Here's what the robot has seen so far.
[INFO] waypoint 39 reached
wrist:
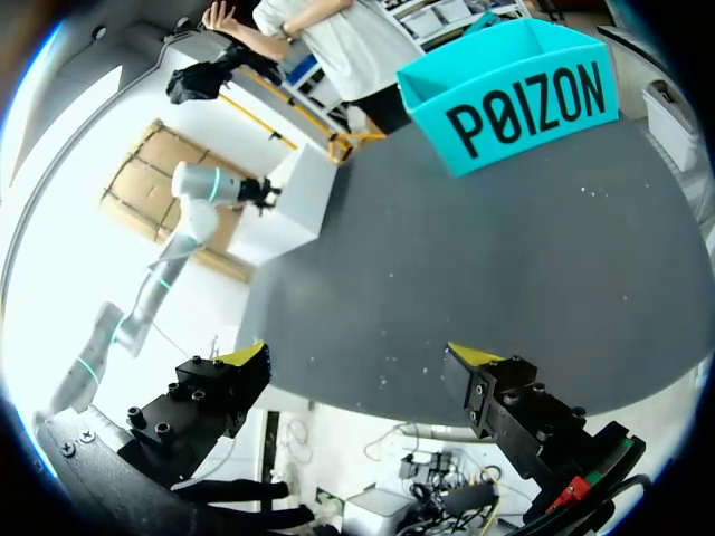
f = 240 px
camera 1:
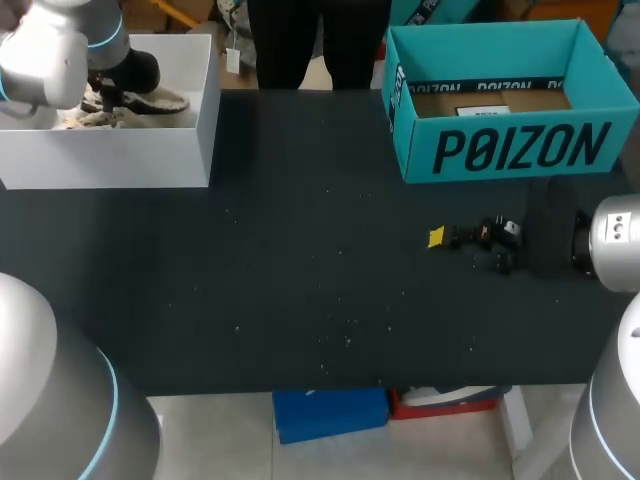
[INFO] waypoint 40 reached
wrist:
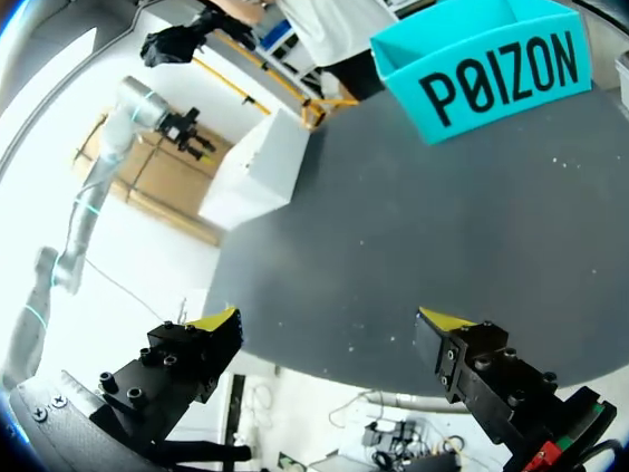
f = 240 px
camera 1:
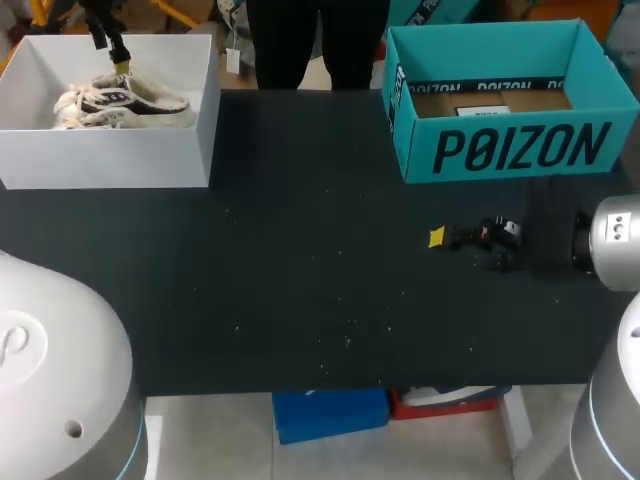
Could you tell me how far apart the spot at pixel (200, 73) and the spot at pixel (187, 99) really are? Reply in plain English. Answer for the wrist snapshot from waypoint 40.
Between the spot at pixel (200, 73) and the spot at pixel (187, 99), the distance is 420 millimetres.

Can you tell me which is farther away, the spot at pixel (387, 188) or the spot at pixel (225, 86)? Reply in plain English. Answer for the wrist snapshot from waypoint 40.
Between the spot at pixel (387, 188) and the spot at pixel (225, 86), the object deeper in the scene is the spot at pixel (225, 86).

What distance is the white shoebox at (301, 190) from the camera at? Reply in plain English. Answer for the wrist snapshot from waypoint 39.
The distance between the lens and the white shoebox at (301, 190) is 605 millimetres.

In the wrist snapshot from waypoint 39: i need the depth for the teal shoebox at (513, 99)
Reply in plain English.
The camera is separated from the teal shoebox at (513, 99) by 221 millimetres.

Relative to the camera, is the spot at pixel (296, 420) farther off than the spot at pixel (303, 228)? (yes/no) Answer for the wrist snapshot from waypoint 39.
Yes.

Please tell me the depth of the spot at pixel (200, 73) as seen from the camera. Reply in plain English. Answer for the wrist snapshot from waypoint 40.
As far as I can tell, the spot at pixel (200, 73) is 1691 millimetres from the camera.

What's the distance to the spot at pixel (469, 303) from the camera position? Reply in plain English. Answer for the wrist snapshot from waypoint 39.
The camera sees the spot at pixel (469, 303) at a depth of 278 millimetres.

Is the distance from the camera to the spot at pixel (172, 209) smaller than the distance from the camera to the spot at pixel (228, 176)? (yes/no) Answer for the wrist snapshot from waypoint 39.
No.

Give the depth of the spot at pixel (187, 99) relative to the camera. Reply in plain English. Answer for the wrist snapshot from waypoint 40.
The distance from the camera to the spot at pixel (187, 99) comes out to 1577 millimetres.

